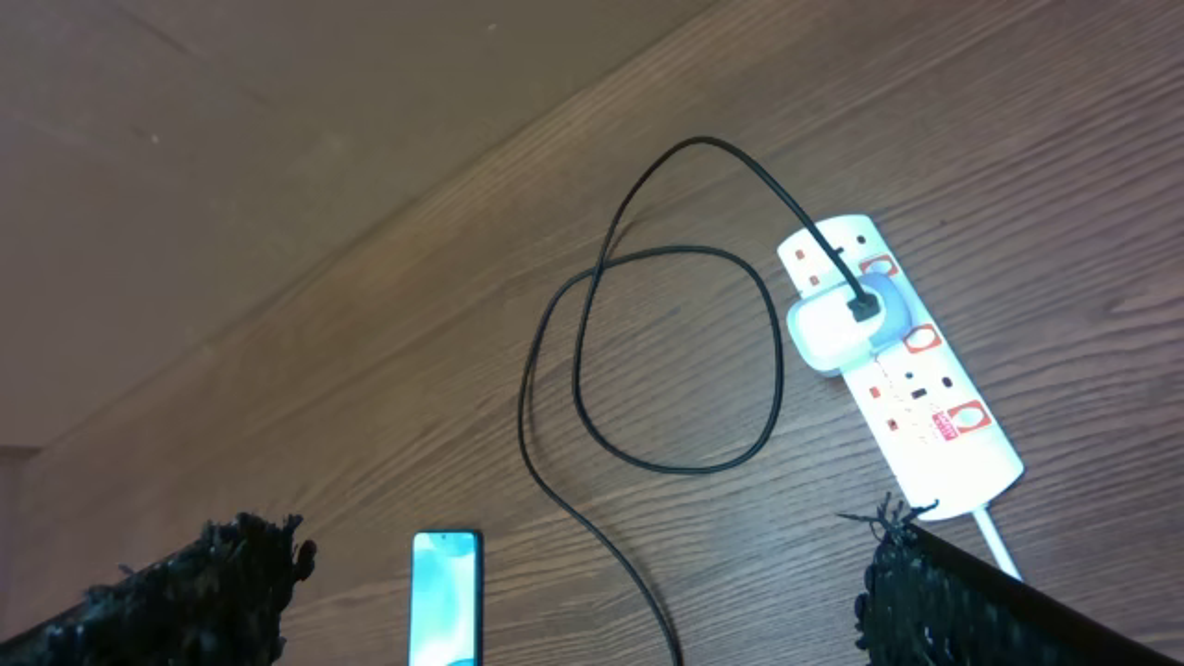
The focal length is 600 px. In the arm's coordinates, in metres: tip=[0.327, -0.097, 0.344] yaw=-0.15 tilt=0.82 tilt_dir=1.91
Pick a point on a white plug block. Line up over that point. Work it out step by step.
White plug block: at (938, 435)
Spot straight below the gripper: (828, 512)
Error right in the picture ~ 0.071 m
Error up in the picture ~ 0.046 m
Picture right, in the arm's axes = (cos(yaw), sin(yaw)) = (cos(-0.15), sin(-0.15)) = (0.989, -0.149)
Picture up, in the arm's axes = (-sin(yaw), cos(yaw)) = (0.149, 0.989)
Move = error right * picture right + error up * picture up = 0.071 * (0.989, -0.149) + 0.046 * (0.149, 0.989) = (0.077, 0.035) m
Goal = tip + move = (0.327, -0.097) + (0.077, 0.035) = (0.404, -0.062) m
Distance to move = sqrt(0.077**2 + 0.035**2) = 0.085 m
Lined up to begin with (within 0.02 m)? 0.085 >= 0.02, so no
